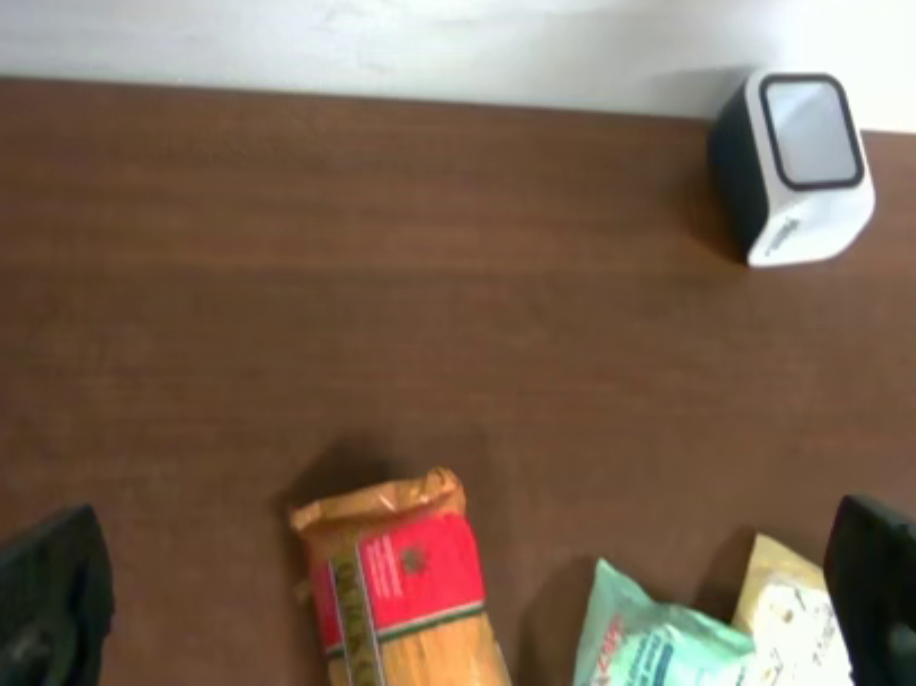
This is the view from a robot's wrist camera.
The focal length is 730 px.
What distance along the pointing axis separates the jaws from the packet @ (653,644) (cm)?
17.3 cm
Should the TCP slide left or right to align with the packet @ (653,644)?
right
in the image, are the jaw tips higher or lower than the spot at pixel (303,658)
higher
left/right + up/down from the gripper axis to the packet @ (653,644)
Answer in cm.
8.9 cm to the right, then 24.4 cm down
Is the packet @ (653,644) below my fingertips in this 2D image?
yes
